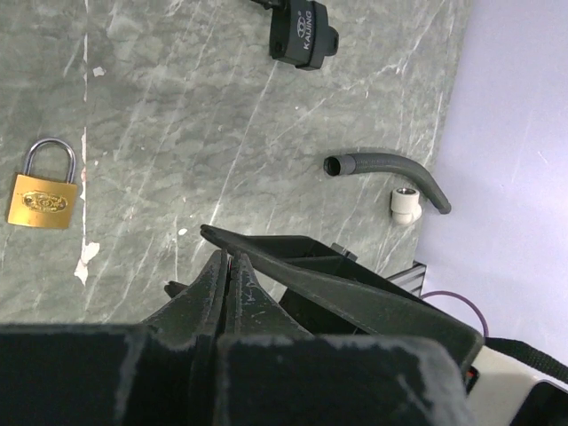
When the spot at pixel (422, 139) and the spot at pixel (386, 307) are compared by distance to the camera, the closer is the spot at pixel (386, 307).
Straight-line distance, the spot at pixel (279, 177) to the spot at pixel (422, 139): 12.9 in.
The distance of the spot at pixel (461, 98) from the spot at pixel (455, 208) is about 7.7 in.
Along the camera's viewing axis, the spot at pixel (145, 242) is 11.9 in out.
